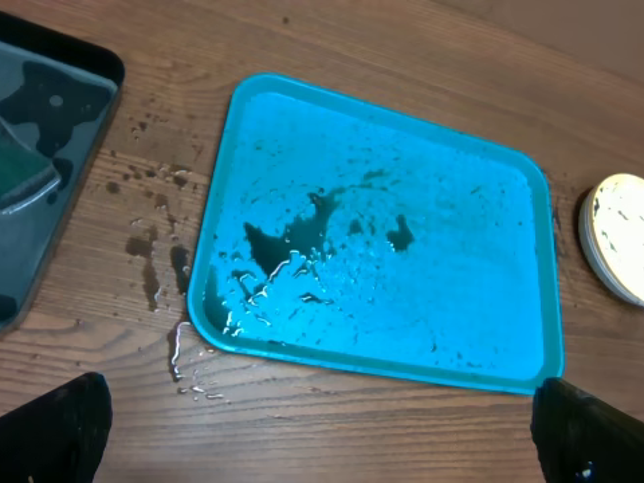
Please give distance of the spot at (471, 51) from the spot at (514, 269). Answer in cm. It's about 32.3cm.
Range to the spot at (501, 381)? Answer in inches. Depth: 18.3in.
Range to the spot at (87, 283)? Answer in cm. Somewhere near 37.0cm.
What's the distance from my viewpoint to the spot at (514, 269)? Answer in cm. 51.9cm, roughly.
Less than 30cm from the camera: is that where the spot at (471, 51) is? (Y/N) N.
